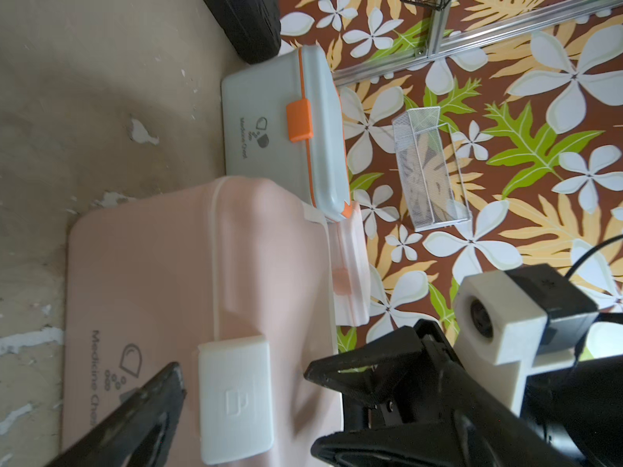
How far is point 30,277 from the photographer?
16.5 centimetres

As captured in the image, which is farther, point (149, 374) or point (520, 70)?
point (520, 70)

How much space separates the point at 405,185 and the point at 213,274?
2.178 feet

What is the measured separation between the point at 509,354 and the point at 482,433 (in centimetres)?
6.0

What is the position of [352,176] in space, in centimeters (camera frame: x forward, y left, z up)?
(80.1, -12.6, 16.3)

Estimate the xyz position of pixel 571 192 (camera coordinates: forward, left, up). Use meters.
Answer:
(0.627, -0.625, 0.093)

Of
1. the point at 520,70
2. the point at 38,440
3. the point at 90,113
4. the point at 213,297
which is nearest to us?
the point at 213,297

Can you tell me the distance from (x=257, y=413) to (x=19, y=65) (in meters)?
0.25

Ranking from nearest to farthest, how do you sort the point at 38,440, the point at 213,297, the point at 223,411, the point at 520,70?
the point at 223,411 < the point at 213,297 < the point at 38,440 < the point at 520,70

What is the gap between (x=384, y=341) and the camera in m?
0.18

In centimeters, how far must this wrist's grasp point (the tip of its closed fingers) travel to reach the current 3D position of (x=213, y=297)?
6.9

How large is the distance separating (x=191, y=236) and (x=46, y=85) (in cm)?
15.8

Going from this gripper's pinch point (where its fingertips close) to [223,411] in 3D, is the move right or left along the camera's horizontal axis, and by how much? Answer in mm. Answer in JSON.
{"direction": "left", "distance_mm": 39}

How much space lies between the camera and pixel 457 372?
0.09m

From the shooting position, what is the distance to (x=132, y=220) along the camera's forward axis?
167 mm

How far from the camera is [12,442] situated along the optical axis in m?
0.15

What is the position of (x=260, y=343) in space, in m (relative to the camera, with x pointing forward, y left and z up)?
(0.125, 0.024, -0.049)

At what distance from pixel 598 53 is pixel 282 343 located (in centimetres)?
98.1

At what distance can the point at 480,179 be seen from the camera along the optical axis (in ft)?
2.26

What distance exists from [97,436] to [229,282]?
0.08m

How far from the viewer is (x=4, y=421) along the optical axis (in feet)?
0.49

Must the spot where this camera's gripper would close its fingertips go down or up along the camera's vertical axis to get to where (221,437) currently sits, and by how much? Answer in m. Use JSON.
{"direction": "down", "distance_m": 0.033}

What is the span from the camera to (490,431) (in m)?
0.07

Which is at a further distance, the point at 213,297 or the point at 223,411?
the point at 213,297

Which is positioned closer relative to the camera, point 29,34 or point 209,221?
point 209,221

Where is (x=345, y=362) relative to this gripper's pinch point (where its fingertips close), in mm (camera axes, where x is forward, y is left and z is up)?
(75, -21, -29)

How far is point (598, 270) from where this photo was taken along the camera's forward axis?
0.60m
